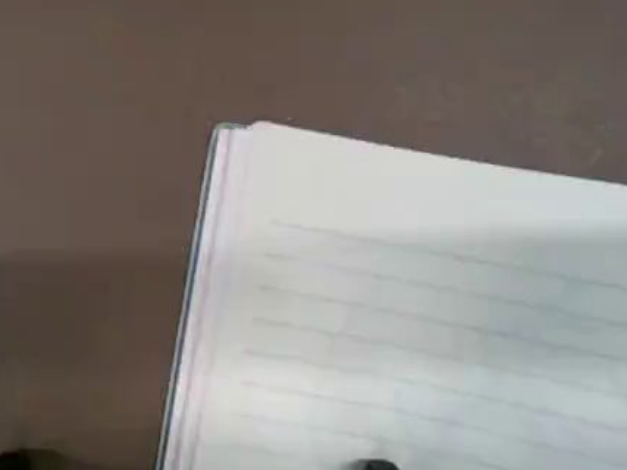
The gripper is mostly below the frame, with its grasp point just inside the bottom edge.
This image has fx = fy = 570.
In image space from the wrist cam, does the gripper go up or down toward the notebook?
Up
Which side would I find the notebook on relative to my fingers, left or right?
Right
